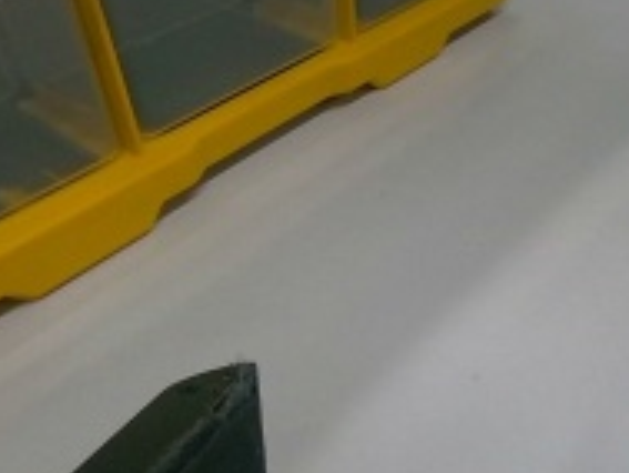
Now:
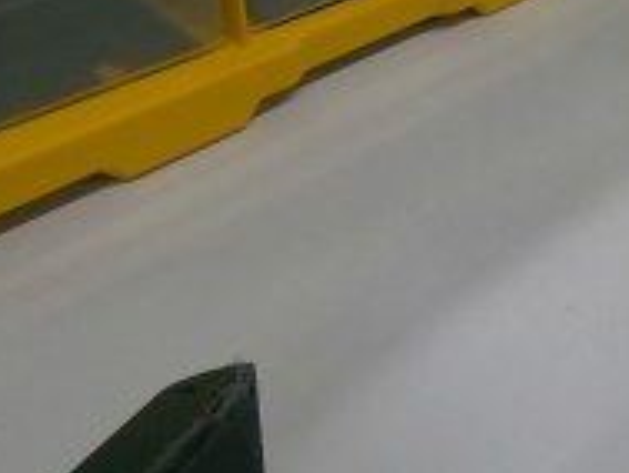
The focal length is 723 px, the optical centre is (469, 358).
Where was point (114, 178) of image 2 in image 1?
[19, 300]
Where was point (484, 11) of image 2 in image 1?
[380, 85]
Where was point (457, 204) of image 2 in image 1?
[363, 285]
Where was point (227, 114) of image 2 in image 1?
[130, 222]
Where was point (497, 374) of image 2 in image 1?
[409, 453]
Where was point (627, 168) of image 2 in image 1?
[525, 228]
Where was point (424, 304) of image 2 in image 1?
[335, 391]
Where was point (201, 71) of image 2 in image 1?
[98, 185]
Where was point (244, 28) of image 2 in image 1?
[137, 137]
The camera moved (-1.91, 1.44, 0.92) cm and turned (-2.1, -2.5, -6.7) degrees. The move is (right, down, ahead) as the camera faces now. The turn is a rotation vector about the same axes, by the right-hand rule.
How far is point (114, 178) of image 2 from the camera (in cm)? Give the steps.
In image 1: (19, 300)
Lens distortion: small
Corrected for the turn = (19, 300) rotated by (2.1, 2.5, 6.7) degrees = (71, 226)
Shift in y = 226 - 178 = 48 px
Pixels from centre = 226 - 358 = -132 px
Depth = (focal length * move down - pixels from centre * move ahead) / shift = (723 * 1.44 - (-132) * 0.92) / 48 = (1041.12 - (-121.44)) / 48 = 1162.56 / 48 = 24.2 cm
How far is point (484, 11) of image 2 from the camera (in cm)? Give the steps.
In image 1: (380, 85)
Lens distortion: small
Corrected for the turn = (380, 85) rotated by (2.1, 2.5, 6.7) degrees = (445, 49)
Shift in x = 445 - 484 = -39 px
Pixels from centre = 445 - 469 = -24 px
Depth = (focal length * move right - pixels from centre * move ahead) / shift = (723 * (-1.91) - (-24) * 0.92) / (-39) = (-1380.93 - (-22.08)) / (-39) = -1358.85 / (-39) = 34.8 cm
